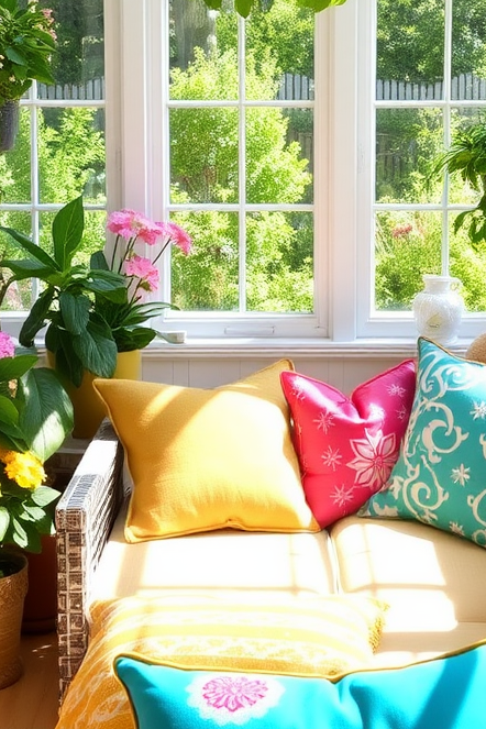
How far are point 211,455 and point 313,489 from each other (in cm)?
30

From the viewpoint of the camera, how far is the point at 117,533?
367 centimetres

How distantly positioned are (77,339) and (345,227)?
42.3 inches

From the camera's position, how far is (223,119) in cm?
459

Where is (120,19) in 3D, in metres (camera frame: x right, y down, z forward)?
(-0.40, -1.13, 4.50)

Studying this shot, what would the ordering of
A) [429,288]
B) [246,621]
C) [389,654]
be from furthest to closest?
1. [429,288]
2. [389,654]
3. [246,621]

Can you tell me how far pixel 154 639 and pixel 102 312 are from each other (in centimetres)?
211

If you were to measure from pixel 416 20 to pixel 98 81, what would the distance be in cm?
108

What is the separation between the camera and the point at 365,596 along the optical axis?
9.63 ft

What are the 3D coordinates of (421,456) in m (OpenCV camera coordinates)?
(0.46, 0.23, 3.52)

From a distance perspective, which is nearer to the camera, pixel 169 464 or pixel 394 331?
pixel 169 464

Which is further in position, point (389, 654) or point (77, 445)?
point (77, 445)

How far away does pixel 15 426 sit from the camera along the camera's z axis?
148 inches

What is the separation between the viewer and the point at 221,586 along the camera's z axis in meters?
3.20

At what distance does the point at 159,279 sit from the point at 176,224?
0.21 meters

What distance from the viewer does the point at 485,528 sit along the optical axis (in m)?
3.35

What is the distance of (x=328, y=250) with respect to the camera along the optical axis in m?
4.61

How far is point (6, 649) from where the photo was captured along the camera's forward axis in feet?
12.8

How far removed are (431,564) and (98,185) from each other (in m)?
1.98

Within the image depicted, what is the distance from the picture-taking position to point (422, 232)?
15.2 feet

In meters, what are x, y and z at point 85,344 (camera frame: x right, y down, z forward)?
(-0.45, -0.06, 3.97)

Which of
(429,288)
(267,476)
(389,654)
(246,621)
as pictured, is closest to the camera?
(246,621)
